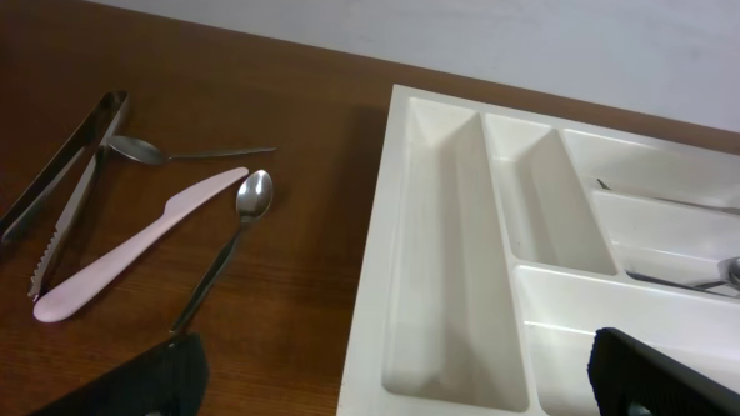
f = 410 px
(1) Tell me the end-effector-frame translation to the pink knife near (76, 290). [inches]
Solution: Shift 7.4 in left, 2.9 in down and 4.6 in forward.
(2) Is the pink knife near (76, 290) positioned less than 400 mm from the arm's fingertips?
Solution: yep
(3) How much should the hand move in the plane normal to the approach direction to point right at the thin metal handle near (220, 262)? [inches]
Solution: It's 4.8 in left and 3.2 in down.
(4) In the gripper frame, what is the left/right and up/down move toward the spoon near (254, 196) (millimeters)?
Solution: The alignment correction needed for the spoon near (254, 196) in the end effector's frame is 111 mm left and 55 mm down.
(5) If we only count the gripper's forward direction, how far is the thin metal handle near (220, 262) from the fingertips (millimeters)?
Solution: 160 mm more.
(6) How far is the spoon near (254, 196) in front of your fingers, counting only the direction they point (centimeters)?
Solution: The spoon near (254, 196): 20.9 cm.
